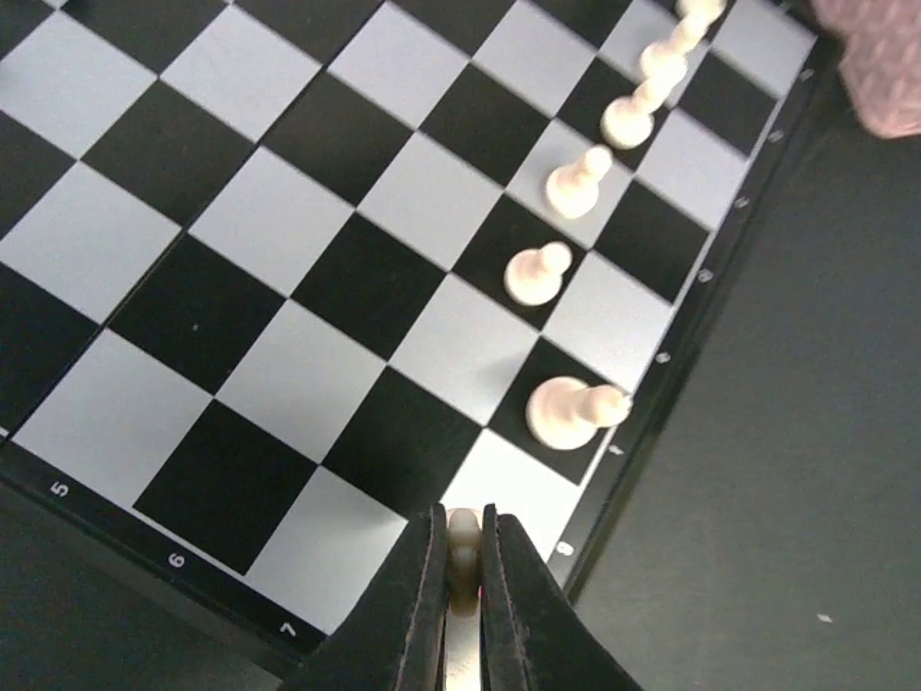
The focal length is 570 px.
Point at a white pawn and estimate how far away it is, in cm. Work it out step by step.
Pixel: (536, 272)
Edges: (532, 249), (547, 302)
Apparent span = √((547 - 532)² + (302 - 249)²) = 55 px
Real span ≈ 1.5 cm
Depth = focal length · real span / apparent span = 570 · 1.5 / 55 = 15.5 cm
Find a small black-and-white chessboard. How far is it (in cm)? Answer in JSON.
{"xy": [269, 202], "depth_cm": 15.3}
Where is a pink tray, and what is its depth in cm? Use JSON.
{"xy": [881, 29], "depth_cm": 21.1}
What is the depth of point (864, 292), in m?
0.209
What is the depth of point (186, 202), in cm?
14.9
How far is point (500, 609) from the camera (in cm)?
6.5
